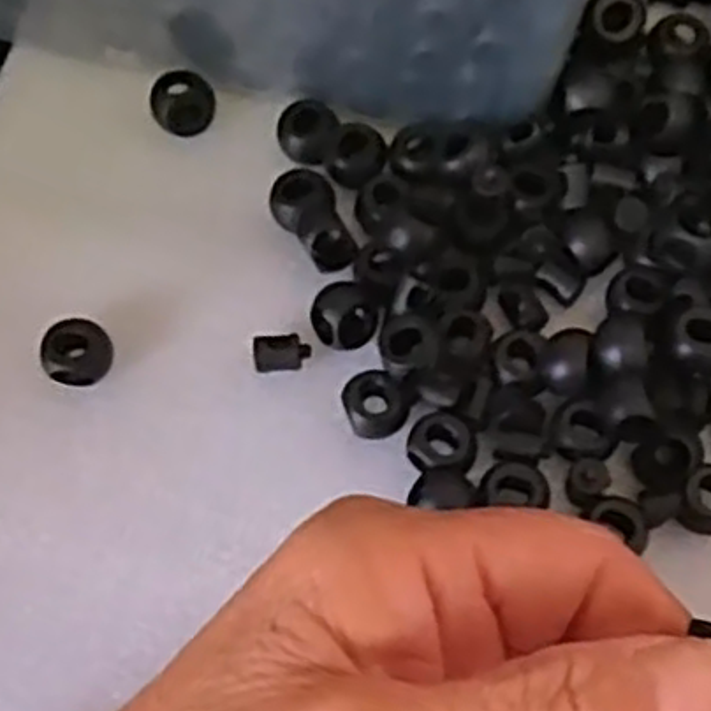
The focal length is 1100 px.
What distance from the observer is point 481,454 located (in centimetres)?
30.2

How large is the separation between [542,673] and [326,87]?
24.3cm

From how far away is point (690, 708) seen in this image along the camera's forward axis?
0.161 m

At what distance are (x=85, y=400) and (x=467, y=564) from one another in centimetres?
18.2

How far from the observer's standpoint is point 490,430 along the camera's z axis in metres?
0.305

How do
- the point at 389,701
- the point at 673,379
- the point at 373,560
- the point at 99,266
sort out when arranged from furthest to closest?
1. the point at 99,266
2. the point at 673,379
3. the point at 373,560
4. the point at 389,701

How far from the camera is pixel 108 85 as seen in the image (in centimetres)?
38.7

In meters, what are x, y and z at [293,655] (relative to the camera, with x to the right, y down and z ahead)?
(-0.009, 0.045, 0.163)

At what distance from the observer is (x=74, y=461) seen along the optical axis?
1.067ft

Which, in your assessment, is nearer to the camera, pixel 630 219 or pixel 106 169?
pixel 630 219

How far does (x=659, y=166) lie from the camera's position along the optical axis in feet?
1.092

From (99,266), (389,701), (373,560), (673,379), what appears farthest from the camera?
(99,266)

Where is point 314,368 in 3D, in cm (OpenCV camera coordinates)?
(-1.2, 0.4, 32.5)

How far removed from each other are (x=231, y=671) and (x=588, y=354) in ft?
0.532

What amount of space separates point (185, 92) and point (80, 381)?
0.330 feet

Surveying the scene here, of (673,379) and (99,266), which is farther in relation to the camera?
(99,266)

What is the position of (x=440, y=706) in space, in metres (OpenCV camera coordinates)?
(0.012, 0.050, 0.152)

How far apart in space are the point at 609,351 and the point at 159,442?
0.131m

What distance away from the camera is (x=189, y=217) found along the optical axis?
0.355 m

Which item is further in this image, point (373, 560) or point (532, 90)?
point (532, 90)

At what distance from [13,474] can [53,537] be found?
0.025 meters

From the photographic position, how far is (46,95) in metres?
0.391

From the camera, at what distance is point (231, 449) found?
31.9 centimetres
